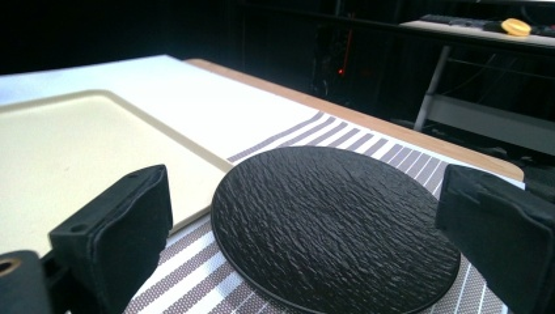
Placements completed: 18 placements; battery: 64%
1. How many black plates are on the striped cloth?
There is one black plate on the striped cloth.
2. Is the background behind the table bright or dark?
The background behind the table is mostly dark.
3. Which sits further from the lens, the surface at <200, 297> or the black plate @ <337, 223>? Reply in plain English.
That's the black plate @ <337, 223>.
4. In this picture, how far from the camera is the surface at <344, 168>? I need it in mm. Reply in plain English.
Close to 322 mm.
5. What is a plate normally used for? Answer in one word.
Serving
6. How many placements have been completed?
18 placements have been completed.
